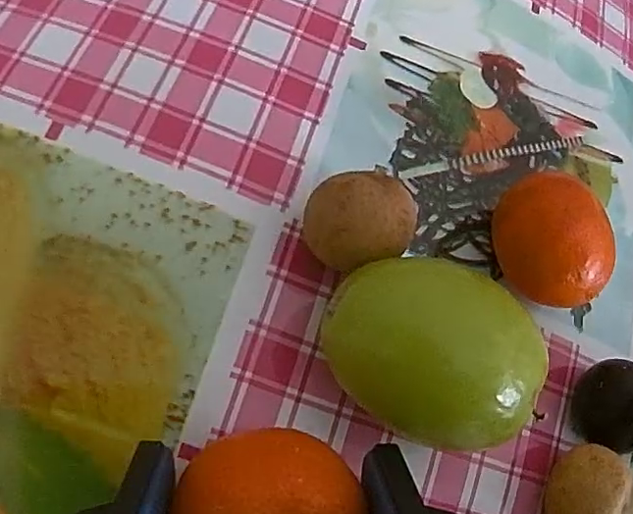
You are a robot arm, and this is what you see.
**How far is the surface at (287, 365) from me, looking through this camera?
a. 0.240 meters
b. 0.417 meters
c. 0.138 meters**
c

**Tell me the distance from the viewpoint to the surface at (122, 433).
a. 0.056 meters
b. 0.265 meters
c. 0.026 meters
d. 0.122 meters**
d

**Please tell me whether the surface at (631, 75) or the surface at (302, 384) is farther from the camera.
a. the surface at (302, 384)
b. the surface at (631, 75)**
b

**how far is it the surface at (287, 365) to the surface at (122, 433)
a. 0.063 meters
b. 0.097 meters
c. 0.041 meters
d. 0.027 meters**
c

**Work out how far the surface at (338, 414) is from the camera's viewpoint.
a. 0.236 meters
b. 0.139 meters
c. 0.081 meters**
b

